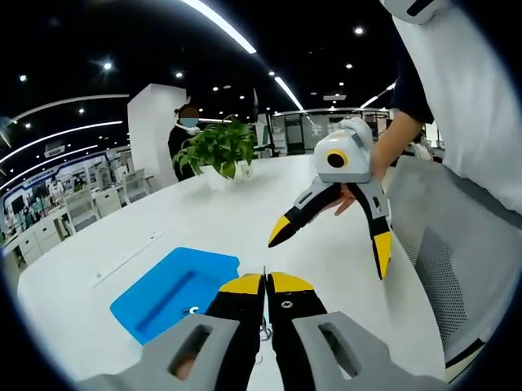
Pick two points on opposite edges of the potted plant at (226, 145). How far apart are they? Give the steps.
Actual size ~ 33.8 cm
Endpoints: (194, 173), (250, 126)
Size in pixels = sqrt((250 - 194)**2 + (173 - 126)**2) = 73 px
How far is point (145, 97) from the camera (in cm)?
234.2
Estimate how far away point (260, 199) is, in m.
0.590
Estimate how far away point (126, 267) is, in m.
0.261
